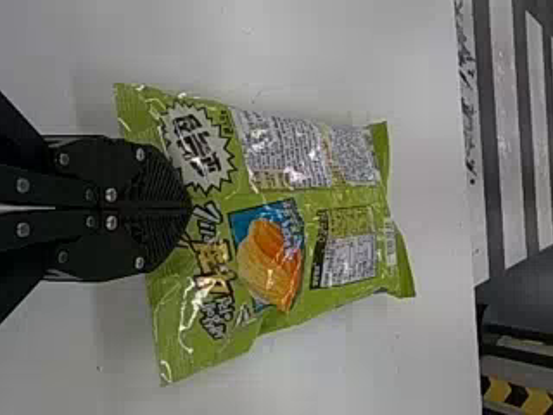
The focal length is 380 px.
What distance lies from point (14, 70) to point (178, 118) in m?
0.083

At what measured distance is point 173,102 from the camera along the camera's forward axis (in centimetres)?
23.5

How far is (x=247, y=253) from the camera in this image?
0.812 ft

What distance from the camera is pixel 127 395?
0.225m

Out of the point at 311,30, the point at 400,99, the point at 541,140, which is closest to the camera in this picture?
the point at 311,30

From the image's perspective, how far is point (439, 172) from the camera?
0.481m

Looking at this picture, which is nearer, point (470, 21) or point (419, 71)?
point (419, 71)

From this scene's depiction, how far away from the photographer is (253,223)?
0.251 meters

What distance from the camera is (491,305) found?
2515 mm

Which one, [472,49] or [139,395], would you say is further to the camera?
[472,49]

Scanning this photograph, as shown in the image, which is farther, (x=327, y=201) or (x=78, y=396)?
(x=327, y=201)

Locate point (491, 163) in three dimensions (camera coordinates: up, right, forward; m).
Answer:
(0.317, 1.547, 2.581)

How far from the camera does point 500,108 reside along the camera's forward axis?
2.740m

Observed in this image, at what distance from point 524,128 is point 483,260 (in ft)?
4.814

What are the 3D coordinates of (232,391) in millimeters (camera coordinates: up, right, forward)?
(-132, -31, 271)

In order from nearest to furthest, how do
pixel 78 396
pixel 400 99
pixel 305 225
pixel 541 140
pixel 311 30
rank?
pixel 78 396, pixel 305 225, pixel 311 30, pixel 400 99, pixel 541 140

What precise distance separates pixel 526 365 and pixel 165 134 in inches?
102.86

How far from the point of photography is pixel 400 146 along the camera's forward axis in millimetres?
421

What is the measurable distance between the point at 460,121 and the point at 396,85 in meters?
0.165

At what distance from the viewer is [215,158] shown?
24.4 cm

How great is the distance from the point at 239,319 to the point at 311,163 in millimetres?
125

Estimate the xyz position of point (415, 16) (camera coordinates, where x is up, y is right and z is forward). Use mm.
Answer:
(241, 175, 457)

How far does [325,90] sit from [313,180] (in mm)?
107
